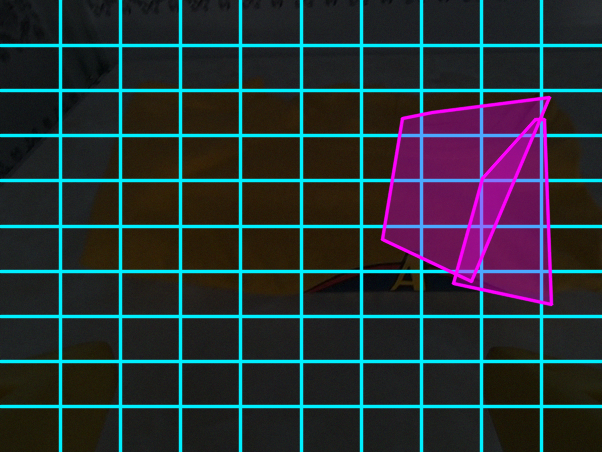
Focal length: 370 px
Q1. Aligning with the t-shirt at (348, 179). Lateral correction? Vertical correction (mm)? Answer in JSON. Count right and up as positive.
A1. {"right_mm": 26, "up_mm": 11}

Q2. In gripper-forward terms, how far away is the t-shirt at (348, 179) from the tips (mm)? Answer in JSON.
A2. {"estimate_mm": 115}

